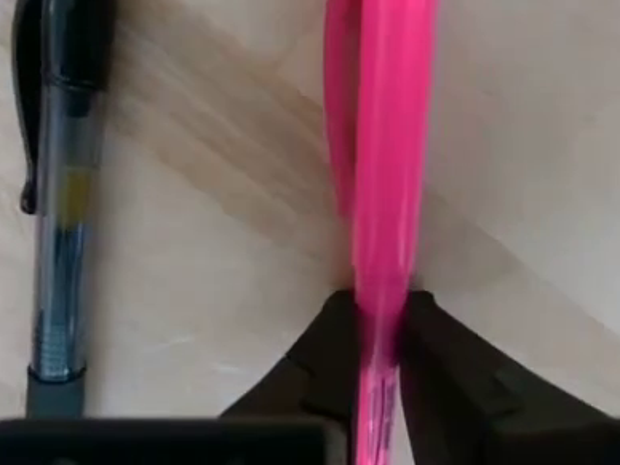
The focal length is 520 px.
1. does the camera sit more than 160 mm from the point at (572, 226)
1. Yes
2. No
2
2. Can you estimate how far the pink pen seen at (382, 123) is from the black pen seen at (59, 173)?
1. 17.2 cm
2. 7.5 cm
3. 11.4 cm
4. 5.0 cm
4
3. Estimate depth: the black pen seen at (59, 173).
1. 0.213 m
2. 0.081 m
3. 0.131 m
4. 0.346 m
2
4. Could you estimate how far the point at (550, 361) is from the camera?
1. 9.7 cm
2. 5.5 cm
1
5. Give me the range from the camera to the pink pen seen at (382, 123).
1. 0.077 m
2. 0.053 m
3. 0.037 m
1
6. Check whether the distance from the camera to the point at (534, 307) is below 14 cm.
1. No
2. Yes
2
